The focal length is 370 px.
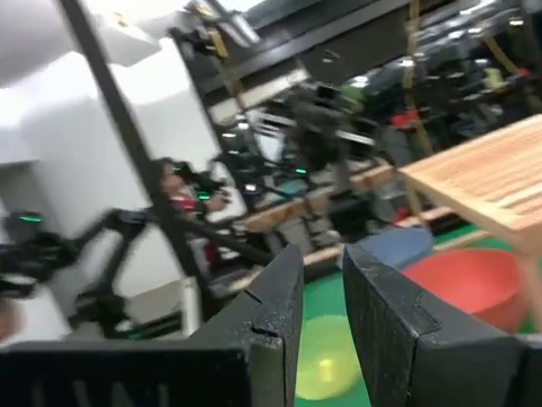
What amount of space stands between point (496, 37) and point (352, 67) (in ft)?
4.745

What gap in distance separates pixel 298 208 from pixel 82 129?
290.9cm

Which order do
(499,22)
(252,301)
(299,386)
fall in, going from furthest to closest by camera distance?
(499,22) > (299,386) > (252,301)

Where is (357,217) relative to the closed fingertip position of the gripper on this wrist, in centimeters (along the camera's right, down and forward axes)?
(15.4, 1.0, 61.3)

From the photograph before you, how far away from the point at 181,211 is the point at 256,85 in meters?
3.160

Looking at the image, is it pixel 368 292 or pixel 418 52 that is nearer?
pixel 368 292

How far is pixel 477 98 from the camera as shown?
3.527 meters

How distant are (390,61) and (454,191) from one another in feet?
11.834

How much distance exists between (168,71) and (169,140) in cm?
68.9

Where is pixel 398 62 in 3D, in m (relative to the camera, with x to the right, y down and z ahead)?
(1.272, -1.406, 3.572)

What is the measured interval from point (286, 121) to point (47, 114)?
405.2cm

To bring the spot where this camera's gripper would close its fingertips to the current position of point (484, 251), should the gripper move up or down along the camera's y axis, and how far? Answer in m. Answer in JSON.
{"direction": "down", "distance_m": 0.041}

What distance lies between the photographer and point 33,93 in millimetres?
3830

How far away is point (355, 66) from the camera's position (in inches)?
142.54

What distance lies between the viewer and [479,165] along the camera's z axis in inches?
18.52

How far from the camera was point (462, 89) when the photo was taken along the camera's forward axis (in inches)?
139.39

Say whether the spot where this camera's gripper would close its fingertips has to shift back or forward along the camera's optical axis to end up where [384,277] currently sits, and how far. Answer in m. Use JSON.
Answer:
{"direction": "back", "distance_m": 0.027}

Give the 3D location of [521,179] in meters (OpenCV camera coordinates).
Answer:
(0.248, -0.024, 0.344)

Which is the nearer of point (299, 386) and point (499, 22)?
point (299, 386)

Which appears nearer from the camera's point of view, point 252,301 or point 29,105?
point 252,301

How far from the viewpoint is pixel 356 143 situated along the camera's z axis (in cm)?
55.6

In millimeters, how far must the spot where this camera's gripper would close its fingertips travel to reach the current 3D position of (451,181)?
407

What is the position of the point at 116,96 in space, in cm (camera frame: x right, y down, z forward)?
(-31.8, -22.1, 78.1)

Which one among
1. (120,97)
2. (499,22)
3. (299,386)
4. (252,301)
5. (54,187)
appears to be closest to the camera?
(252,301)

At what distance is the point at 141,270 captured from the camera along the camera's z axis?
167.16 inches

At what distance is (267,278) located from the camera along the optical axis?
8.2 cm

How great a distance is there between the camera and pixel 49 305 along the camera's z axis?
3.587m
